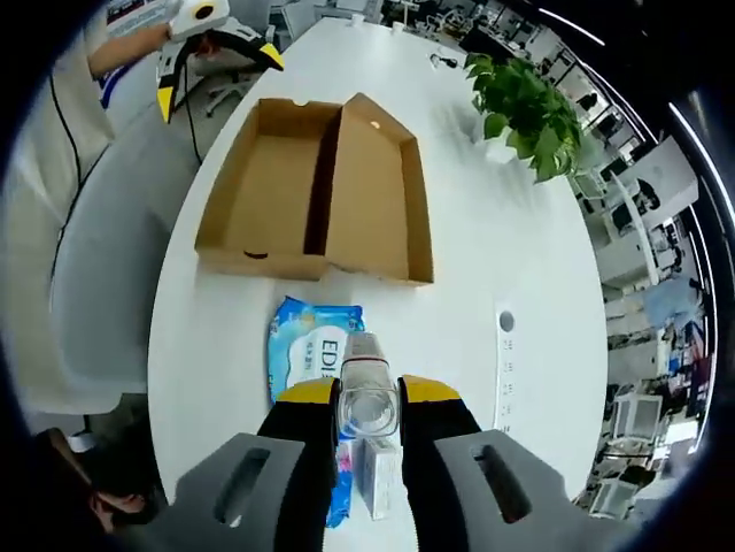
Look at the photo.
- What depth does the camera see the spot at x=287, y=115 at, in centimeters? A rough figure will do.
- About 35 centimeters
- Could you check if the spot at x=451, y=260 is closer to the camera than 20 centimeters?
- No
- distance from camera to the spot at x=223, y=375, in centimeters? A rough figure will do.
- About 26 centimeters
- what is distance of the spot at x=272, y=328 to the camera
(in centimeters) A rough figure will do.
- About 27 centimeters
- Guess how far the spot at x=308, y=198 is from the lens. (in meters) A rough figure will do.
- About 0.37 meters
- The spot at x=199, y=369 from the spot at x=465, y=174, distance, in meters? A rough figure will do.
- About 0.62 meters
